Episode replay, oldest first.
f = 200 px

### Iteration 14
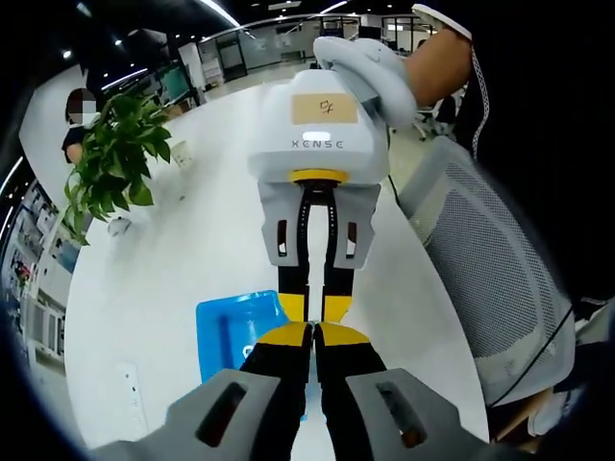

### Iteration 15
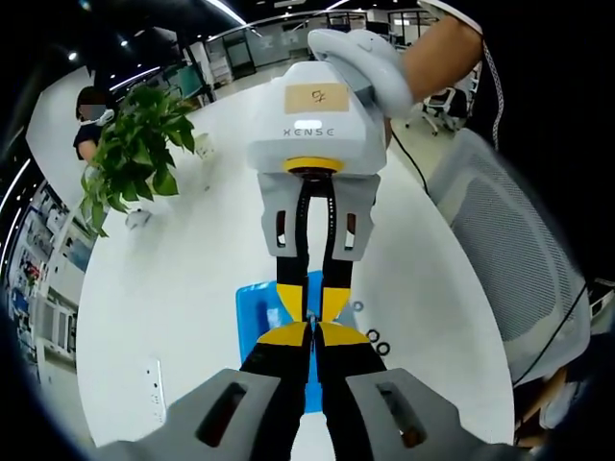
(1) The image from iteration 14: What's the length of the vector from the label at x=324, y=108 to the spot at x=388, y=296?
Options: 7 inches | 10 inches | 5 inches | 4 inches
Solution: 10 inches
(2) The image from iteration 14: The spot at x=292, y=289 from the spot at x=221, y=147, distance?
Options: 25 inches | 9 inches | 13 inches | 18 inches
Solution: 25 inches

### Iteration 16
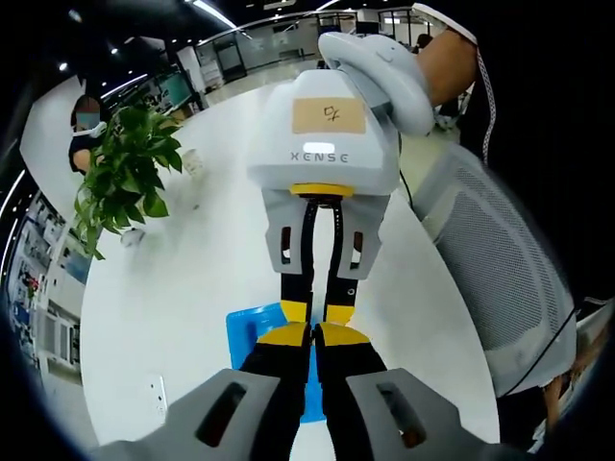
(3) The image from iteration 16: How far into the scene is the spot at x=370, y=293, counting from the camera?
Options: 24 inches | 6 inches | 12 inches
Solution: 12 inches

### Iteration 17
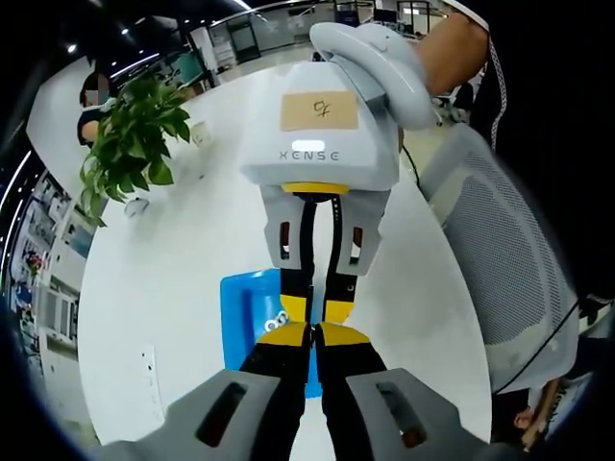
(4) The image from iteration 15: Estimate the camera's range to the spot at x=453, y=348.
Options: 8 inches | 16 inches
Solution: 8 inches

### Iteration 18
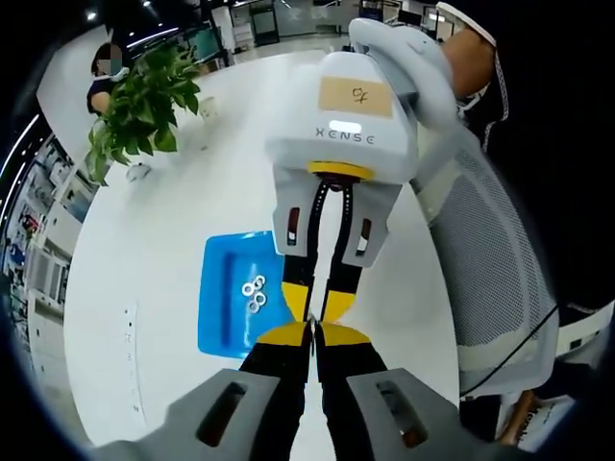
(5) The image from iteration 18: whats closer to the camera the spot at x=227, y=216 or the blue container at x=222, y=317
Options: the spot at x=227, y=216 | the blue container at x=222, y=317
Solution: the blue container at x=222, y=317
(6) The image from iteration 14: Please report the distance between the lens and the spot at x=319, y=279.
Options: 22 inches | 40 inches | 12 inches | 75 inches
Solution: 12 inches

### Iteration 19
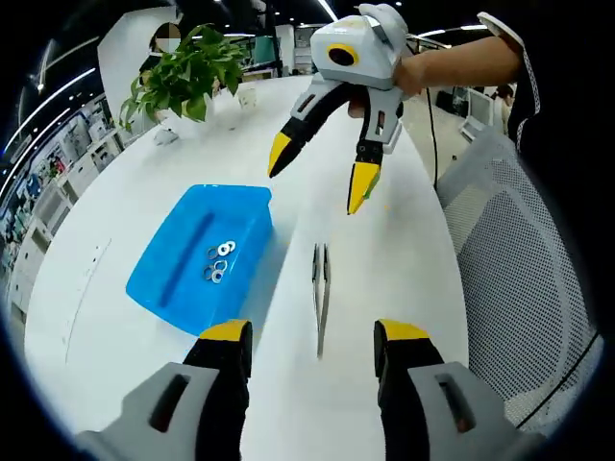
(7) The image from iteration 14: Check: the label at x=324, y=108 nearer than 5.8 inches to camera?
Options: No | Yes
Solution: Yes
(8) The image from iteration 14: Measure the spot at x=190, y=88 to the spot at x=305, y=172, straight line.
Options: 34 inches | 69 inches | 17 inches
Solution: 69 inches
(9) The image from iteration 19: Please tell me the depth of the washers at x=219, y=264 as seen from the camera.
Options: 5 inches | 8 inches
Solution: 8 inches
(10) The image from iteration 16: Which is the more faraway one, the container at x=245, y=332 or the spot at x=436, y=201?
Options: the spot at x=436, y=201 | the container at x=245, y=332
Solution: the spot at x=436, y=201
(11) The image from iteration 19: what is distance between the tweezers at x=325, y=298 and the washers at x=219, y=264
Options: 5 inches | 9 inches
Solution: 5 inches
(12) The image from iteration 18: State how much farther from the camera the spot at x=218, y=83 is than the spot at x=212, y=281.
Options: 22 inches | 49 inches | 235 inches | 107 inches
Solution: 22 inches
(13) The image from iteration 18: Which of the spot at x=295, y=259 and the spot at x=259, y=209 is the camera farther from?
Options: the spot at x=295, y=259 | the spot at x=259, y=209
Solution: the spot at x=259, y=209
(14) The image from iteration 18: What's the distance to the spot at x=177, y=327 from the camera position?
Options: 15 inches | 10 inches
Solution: 10 inches
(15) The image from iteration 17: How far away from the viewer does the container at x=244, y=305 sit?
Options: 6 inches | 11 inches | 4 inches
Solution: 11 inches
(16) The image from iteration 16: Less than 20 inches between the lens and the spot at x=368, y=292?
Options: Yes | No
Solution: Yes
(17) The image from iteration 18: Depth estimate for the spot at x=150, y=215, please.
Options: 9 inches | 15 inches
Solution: 15 inches
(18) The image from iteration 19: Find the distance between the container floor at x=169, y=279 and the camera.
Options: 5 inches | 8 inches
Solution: 8 inches
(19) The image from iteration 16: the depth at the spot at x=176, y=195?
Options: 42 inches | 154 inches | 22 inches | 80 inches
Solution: 22 inches
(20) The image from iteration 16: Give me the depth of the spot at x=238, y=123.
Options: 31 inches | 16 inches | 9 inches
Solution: 31 inches
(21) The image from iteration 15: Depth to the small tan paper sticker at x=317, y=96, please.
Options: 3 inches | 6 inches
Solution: 3 inches
